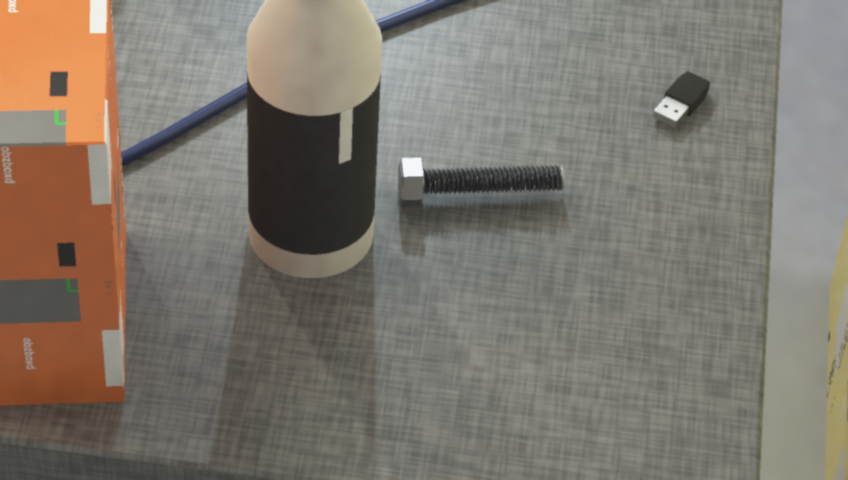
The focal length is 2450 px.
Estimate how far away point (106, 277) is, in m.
0.939
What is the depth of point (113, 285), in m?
0.943
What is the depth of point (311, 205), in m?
1.013
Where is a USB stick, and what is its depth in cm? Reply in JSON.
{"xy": [682, 98], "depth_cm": 112.1}
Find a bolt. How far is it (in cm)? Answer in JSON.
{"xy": [472, 180], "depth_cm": 107.4}
